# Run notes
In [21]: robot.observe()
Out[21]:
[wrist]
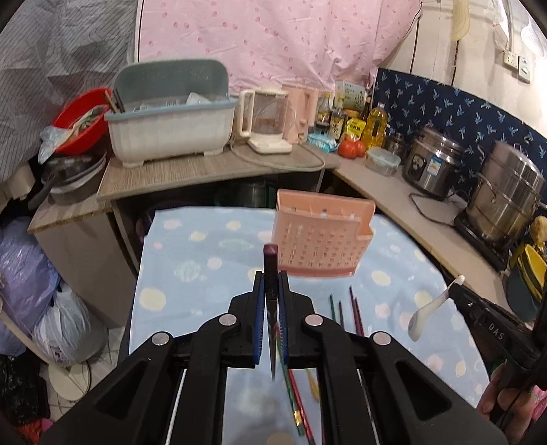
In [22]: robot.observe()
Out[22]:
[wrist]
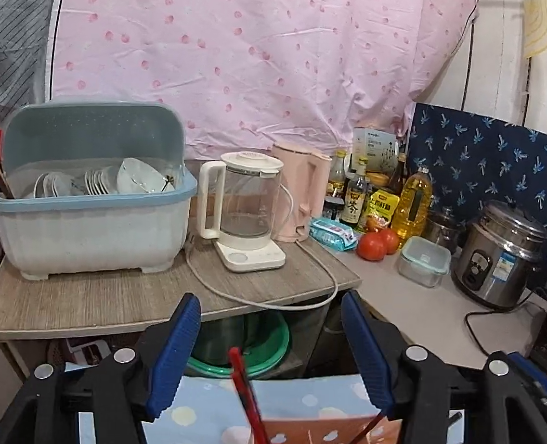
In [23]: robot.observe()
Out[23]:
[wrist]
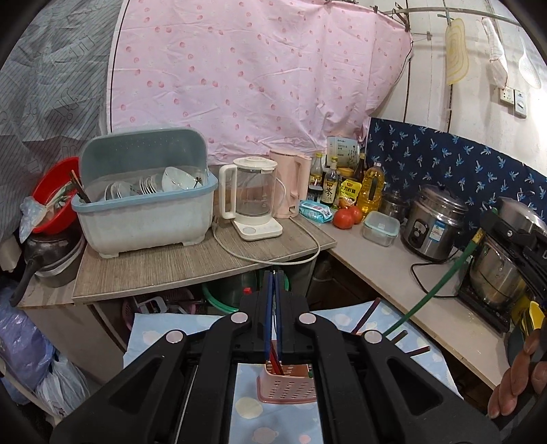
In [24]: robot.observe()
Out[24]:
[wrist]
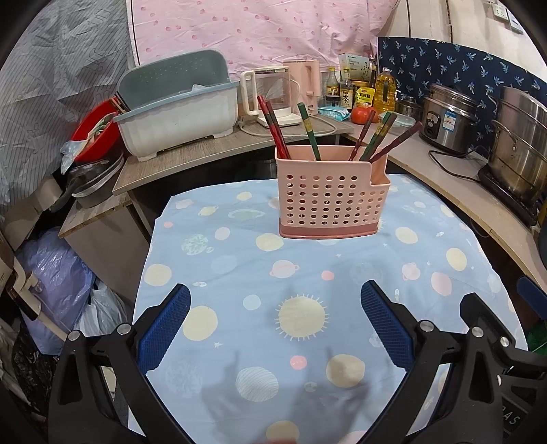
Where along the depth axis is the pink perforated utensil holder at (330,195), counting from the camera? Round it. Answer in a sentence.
I'd estimate 31 cm.
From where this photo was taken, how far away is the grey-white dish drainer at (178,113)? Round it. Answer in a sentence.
It's 51 cm away.
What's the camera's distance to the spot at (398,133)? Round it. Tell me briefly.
Looks like 68 cm.
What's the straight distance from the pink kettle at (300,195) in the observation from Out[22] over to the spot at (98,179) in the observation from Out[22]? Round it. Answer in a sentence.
It comes to 47 cm.
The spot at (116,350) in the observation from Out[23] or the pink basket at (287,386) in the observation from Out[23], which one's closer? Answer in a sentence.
It's the pink basket at (287,386) in the observation from Out[23].
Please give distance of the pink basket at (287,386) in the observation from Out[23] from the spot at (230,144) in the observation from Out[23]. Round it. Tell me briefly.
Just about 76 cm.
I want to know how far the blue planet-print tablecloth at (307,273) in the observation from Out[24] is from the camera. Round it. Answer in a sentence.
That's 31 cm.
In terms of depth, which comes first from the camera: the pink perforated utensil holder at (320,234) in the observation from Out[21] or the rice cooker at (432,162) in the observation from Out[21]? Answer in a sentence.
The pink perforated utensil holder is the nearer one.
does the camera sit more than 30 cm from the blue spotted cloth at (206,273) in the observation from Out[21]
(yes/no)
Yes
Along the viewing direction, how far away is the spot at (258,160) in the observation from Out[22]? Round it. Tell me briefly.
Looks like 61 cm.
